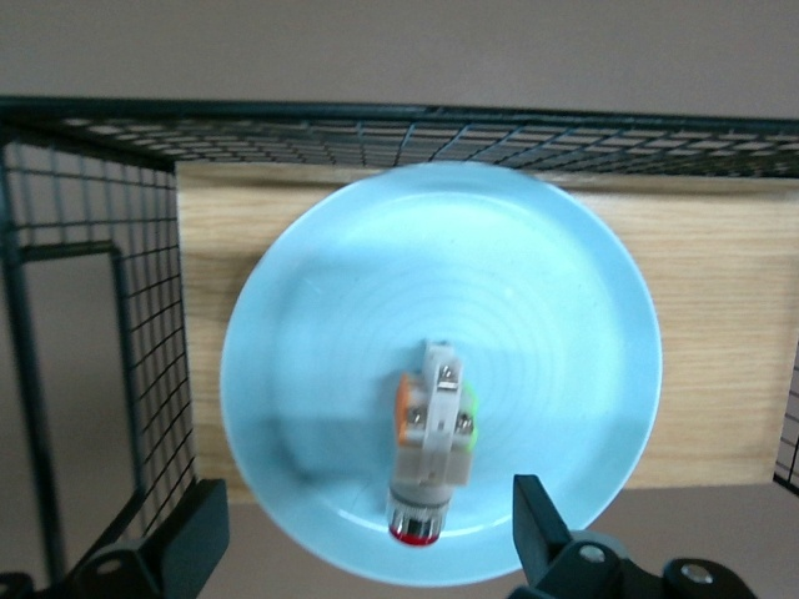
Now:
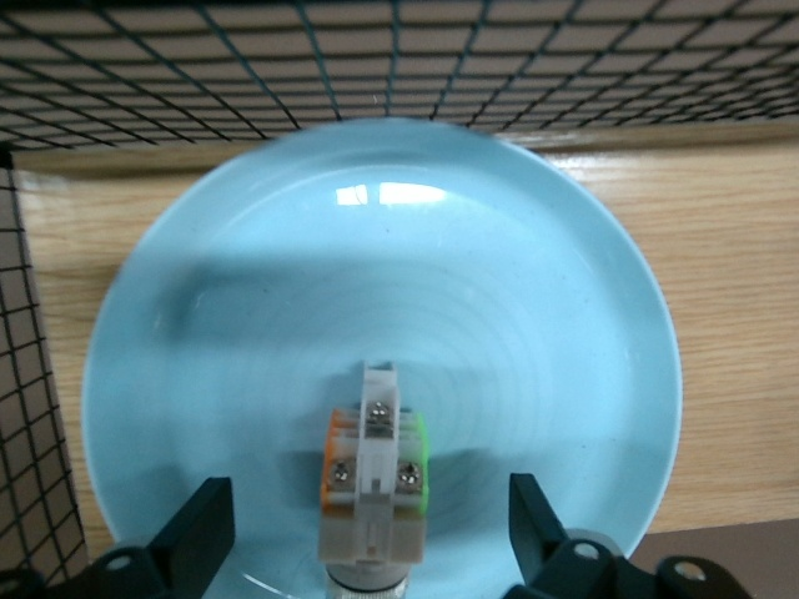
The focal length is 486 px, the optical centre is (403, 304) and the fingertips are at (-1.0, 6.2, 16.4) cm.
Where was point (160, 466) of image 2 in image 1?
[268, 409]
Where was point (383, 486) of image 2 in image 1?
[446, 427]
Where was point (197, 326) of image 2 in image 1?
[303, 304]
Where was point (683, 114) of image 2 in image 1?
[678, 169]
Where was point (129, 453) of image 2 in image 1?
[248, 397]
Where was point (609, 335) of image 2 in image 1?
[610, 332]
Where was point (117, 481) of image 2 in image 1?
[240, 416]
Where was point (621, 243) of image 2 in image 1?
[624, 263]
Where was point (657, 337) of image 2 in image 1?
[646, 336]
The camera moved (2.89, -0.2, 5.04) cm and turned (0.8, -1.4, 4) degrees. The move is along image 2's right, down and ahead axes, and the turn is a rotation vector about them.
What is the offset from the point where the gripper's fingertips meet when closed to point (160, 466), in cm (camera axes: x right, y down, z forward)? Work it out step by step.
In image 1: (268, 409)
Lens distortion: small
Without the rotation = (268, 409) rotated by (-0.8, 1.4, -4) degrees = (288, 424)
Parallax in x = 288 - 160 = 128 px
Pixels from centre = 288 - 403 = -115 px
Depth = (focal length · move right - pixels from centre · move ahead) / parallax = (486 · 2.89 - (-115) · 5.04) / 128 = (1404.54 - (-579.6)) / 128 = 1984.14 / 128 = 15.5 cm
Right of the camera = (x - centre x) · depth / focal length = (160 - 403) · 15.5 / 486 = -7.8 cm
Down from the camera = (y - centre y) · depth / focal length = (466 - 304) · 15.5 / 486 = 5.2 cm
From the fingertips = (right, down, depth) - fingertips = (-7.8, 5.2, 15.5) - (-1.0, 6.2, 16.4) = (-6.8, -1.0, -0.9) cm
Between the fingers? no
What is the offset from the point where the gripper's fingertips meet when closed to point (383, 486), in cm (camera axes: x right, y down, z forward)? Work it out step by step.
In image 1: (446, 427)
Lens distortion: small
Without the rotation = (446, 427) rotated by (-0.8, 1.4, -4) degrees = (467, 431)
Parallax in x = 467 - 383 = 84 px
Pixels from centre = 467 - 403 = 64 px
Depth = (focal length · move right - pixels from centre · move ahead) / parallax = (486 · 2.89 - 64 · 5.04) / 84 = (1404.54 - 322.56) / 84 = 1081.98 / 84 = 12.9 cm
Right of the camera = (x - centre x) · depth / focal length = (383 - 403) · 12.9 / 486 = -0.5 cm
Down from the camera = (y - centre y) · depth / focal length = (486 - 304) · 12.9 / 486 = 4.8 cm
From the fingertips = (right, down, depth) - fingertips = (-0.5, 4.8, 12.9) - (-1.0, 6.2, 16.4) = (0.5, -1.4, -3.5) cm
Between the fingers? maybe
